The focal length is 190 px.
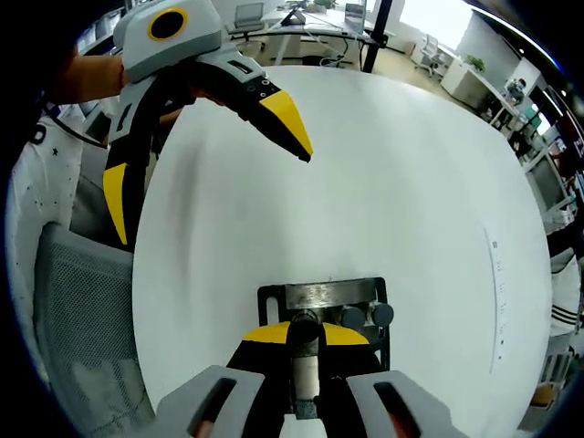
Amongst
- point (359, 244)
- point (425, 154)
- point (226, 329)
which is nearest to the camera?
point (226, 329)

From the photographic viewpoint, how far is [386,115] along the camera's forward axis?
311 mm

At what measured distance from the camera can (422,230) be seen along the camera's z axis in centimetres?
22.8

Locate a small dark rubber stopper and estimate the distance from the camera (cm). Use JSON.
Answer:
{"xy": [304, 328], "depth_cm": 11.5}

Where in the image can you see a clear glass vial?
[307,375]

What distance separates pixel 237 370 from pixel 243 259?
0.156 m

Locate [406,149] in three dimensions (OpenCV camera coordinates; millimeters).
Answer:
(185, -140, 279)

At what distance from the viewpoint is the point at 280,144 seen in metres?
0.111

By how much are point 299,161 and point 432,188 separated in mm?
218

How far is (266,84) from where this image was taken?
0.099 m

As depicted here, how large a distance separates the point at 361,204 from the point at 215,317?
0.720 feet

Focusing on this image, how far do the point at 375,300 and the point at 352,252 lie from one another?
0.230ft

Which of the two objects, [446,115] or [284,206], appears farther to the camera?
[446,115]

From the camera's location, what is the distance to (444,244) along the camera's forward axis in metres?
0.224

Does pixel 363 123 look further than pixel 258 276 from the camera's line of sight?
Yes

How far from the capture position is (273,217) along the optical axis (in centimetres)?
22.2

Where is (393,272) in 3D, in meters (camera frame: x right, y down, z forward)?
(0.112, 0.052, 0.208)

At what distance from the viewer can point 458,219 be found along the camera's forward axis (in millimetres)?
239

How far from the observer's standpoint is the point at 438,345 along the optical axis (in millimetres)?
176
